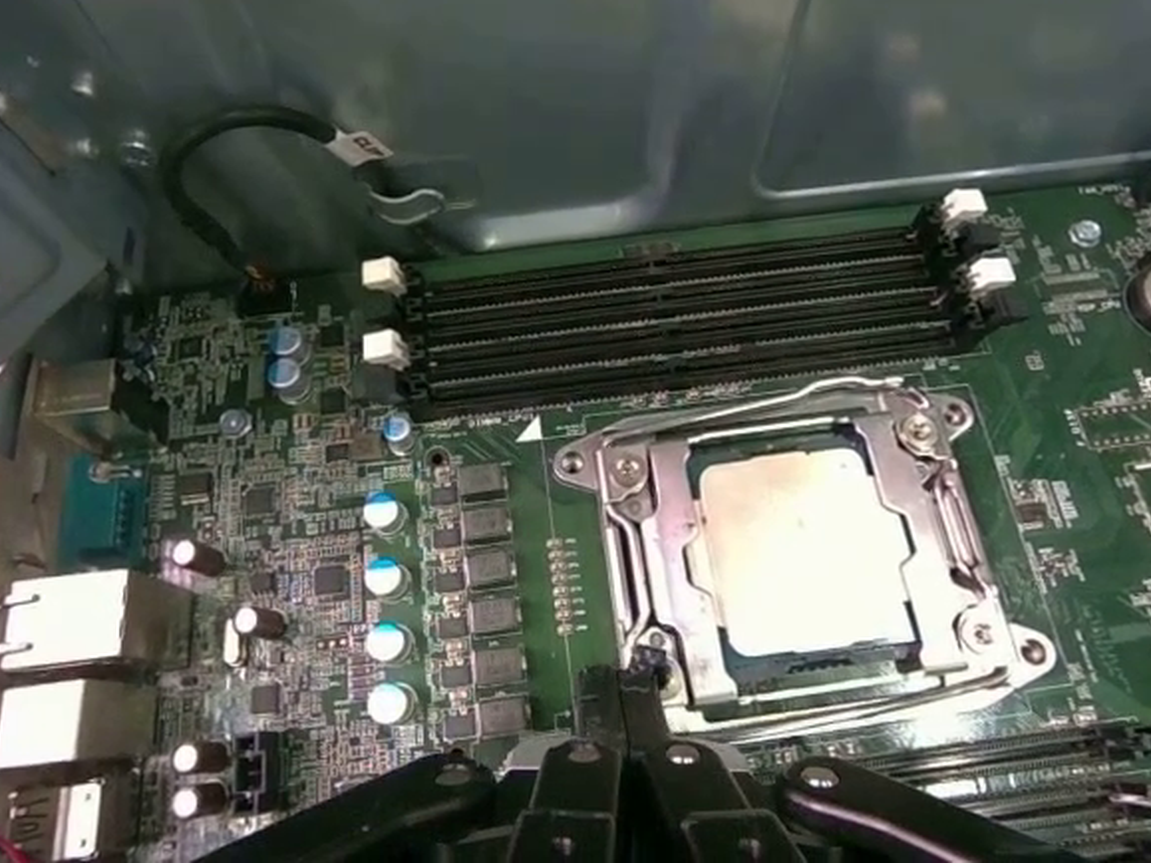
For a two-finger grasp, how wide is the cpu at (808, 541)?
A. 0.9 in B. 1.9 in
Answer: B
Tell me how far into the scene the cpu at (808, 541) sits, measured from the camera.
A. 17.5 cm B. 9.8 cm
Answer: A
